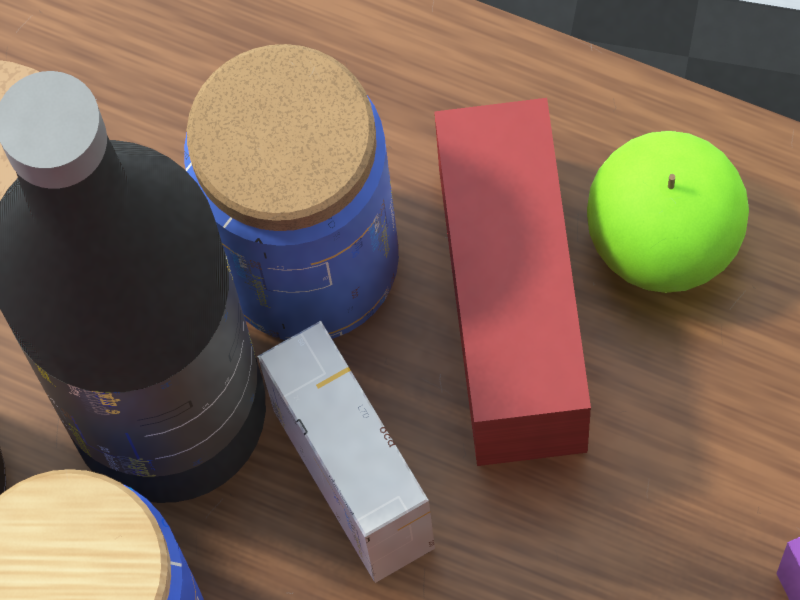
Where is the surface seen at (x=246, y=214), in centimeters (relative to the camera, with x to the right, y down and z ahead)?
(-5.2, -2.9, 102.0)

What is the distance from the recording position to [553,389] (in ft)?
3.53

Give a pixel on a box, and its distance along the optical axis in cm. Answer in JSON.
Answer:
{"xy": [348, 451], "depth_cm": 105.8}

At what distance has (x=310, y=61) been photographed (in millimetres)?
1035

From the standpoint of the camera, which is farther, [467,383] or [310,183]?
[467,383]

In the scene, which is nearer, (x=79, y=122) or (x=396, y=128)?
(x=79, y=122)

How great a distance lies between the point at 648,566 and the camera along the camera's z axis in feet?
3.67

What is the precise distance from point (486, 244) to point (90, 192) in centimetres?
24.5

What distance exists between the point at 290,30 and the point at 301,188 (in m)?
0.18

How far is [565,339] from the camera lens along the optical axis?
1.08 meters

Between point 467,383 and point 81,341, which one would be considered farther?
point 467,383

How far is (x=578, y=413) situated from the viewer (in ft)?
3.54

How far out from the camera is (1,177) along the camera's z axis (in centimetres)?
117.2

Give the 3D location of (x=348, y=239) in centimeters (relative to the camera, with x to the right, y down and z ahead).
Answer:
(-1.8, -2.1, 105.2)

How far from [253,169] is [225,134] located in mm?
16

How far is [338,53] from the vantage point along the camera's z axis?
1.19 m

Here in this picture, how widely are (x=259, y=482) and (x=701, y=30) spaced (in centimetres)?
25.3

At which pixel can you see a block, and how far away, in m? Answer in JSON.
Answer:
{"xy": [513, 282], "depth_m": 1.089}

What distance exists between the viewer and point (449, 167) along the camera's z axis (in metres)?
1.10
